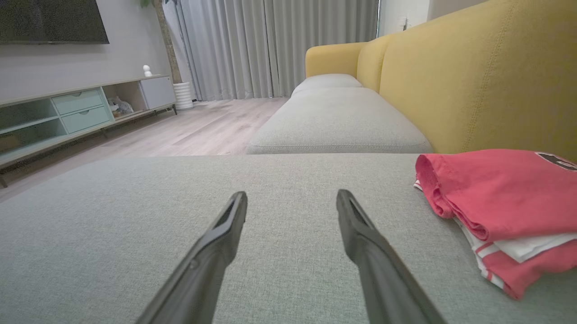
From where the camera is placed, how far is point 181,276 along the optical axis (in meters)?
0.06

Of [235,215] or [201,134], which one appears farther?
[201,134]

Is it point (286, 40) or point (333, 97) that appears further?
point (286, 40)

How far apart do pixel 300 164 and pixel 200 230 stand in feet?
0.69

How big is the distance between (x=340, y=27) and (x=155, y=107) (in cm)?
263.6

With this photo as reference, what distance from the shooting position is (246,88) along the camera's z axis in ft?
11.96

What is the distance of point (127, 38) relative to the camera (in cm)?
246.1

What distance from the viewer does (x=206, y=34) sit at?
335.2cm

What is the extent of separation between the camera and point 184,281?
0.06 meters

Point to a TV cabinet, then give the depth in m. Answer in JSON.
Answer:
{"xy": [77, 113], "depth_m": 1.667}

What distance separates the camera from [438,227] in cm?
23.8

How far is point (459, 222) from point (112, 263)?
0.38m

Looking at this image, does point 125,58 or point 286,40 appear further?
point 286,40

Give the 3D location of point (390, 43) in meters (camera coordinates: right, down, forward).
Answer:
(0.609, -0.823, 1.314)

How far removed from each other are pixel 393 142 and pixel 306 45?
10.535 feet

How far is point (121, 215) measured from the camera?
301 millimetres

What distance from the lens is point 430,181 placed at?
271 mm

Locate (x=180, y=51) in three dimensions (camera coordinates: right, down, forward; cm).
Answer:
(-170.3, -203.8, 345.1)
